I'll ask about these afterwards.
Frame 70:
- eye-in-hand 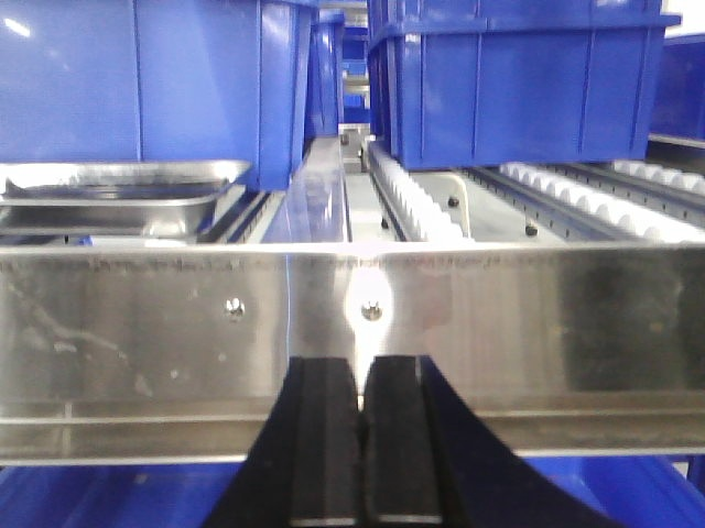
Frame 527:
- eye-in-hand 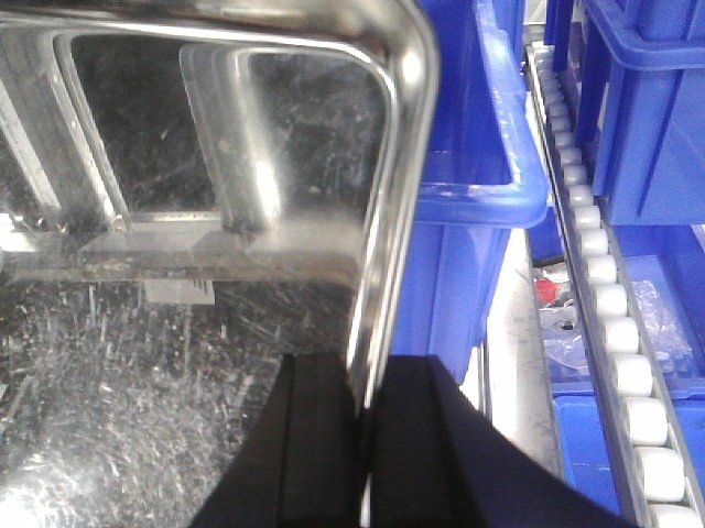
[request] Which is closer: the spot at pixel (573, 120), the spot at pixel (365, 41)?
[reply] spot at pixel (365, 41)
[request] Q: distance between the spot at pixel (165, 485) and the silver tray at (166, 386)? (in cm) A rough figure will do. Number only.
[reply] 3
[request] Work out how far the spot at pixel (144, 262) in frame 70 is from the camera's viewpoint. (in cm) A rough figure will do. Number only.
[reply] 22
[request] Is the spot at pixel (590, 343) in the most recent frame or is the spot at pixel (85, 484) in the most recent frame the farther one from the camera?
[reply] spot at pixel (590, 343) in the most recent frame
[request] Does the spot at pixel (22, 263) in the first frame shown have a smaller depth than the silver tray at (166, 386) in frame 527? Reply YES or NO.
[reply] NO.
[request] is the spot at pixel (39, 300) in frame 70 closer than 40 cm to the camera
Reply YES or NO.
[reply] YES.
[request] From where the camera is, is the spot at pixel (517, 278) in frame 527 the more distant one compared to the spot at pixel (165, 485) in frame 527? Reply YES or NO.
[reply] YES.
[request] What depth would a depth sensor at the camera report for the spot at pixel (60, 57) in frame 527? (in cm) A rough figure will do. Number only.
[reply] 21
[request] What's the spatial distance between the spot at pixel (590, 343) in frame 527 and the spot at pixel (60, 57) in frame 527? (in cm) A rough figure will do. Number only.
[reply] 40
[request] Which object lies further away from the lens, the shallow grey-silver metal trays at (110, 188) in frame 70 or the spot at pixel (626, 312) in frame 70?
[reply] shallow grey-silver metal trays at (110, 188) in frame 70
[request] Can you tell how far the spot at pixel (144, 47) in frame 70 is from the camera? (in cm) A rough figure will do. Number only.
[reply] 45
